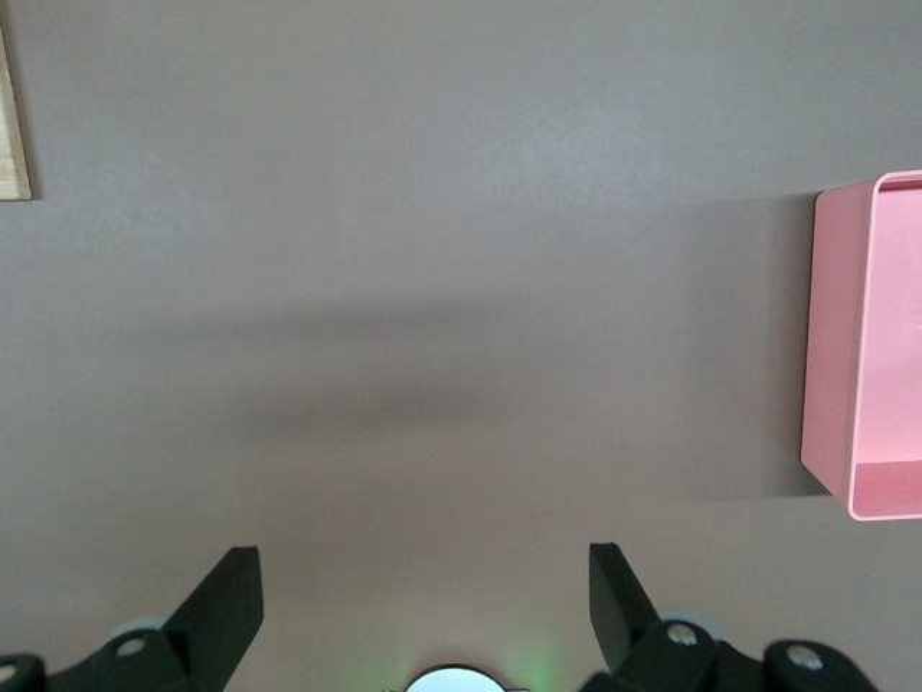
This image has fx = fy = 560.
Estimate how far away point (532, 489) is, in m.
0.641
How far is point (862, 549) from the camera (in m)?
0.645
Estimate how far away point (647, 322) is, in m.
0.596
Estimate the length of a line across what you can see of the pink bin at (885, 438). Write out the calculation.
Actual span ~ 31.5 cm
Opposite edges: (862, 183), (862, 519)
Apparent span = 519 - 183 = 336 px
